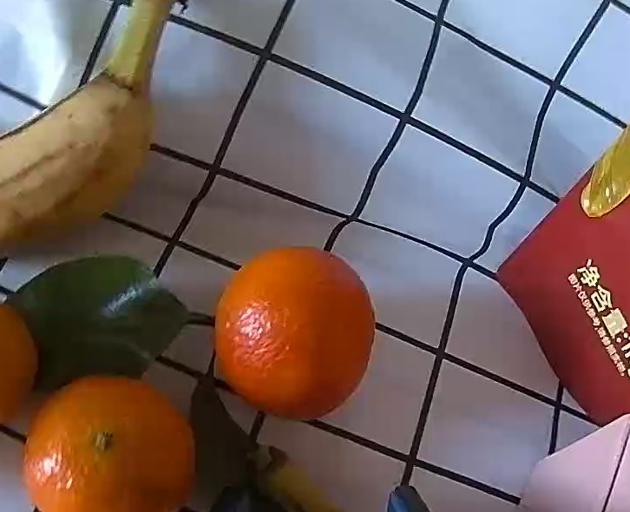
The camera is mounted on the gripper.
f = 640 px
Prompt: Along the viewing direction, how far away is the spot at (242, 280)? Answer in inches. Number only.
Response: 6.4

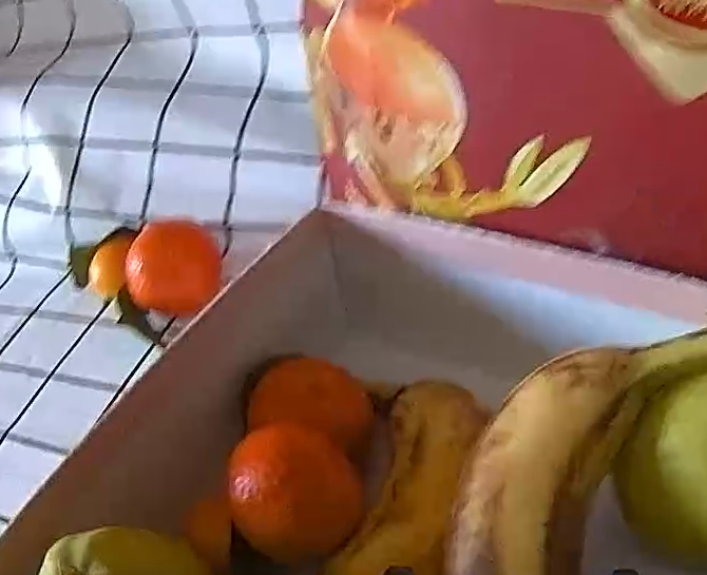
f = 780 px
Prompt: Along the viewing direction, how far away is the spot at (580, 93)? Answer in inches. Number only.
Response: 9.0

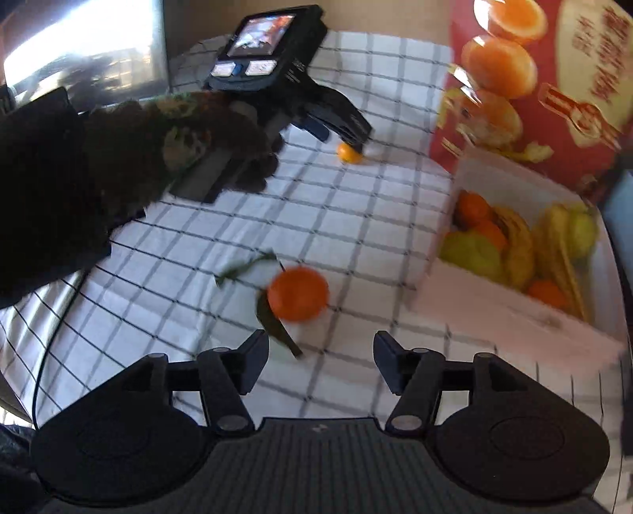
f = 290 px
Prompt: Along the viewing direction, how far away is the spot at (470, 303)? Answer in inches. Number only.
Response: 7.5

